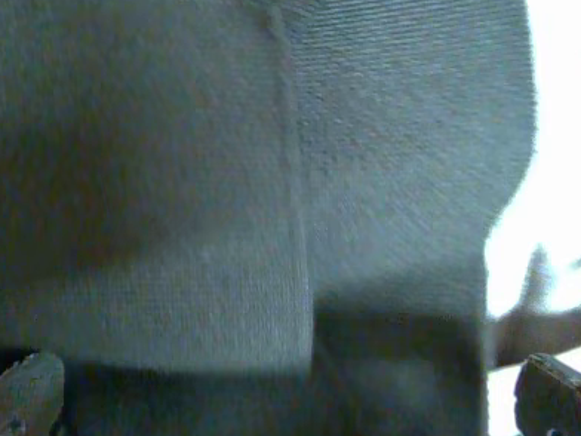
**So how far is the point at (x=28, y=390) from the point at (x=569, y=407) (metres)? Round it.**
0.09 m

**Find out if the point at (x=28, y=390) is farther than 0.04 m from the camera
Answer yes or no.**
Yes.

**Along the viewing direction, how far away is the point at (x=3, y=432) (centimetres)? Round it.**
Somewhere near 8 cm.

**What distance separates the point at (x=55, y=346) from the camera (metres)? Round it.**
The camera is 0.10 m from the point at (x=55, y=346).

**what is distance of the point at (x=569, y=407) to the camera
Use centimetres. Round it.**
8 cm.

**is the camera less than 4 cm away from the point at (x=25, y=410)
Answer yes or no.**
No.

